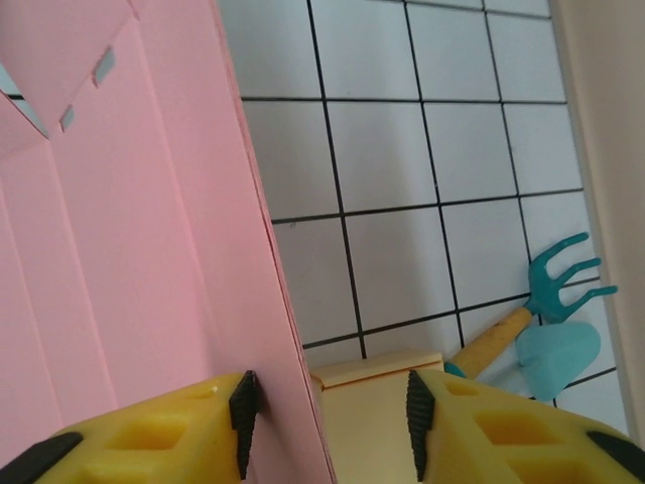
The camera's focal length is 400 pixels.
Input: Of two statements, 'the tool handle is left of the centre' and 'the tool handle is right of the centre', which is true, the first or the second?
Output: The second
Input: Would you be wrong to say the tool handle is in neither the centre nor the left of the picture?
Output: No
